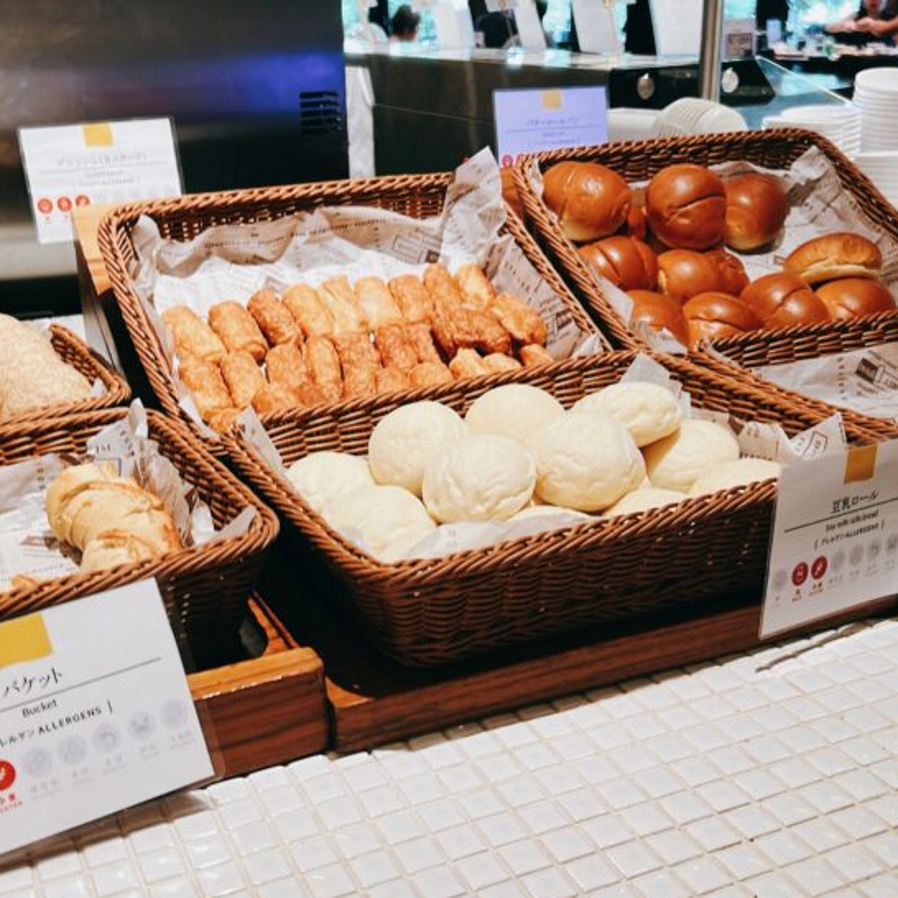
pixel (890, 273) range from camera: 123 centimetres
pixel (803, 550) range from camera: 78 centimetres
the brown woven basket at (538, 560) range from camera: 73 centimetres
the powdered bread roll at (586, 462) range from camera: 82 centimetres
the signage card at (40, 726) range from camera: 66 centimetres
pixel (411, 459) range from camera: 86 centimetres
